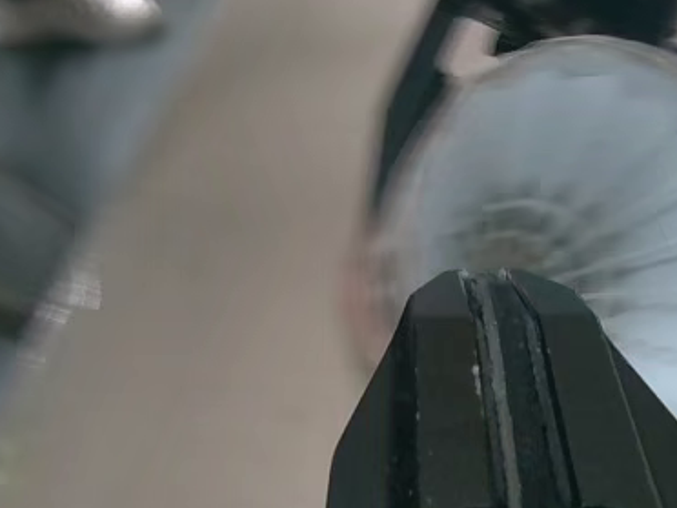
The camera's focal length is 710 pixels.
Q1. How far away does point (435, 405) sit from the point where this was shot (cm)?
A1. About 6 centimeters.

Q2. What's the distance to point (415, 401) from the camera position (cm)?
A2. About 6 centimeters.

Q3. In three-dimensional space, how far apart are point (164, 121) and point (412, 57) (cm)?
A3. About 11 centimeters.

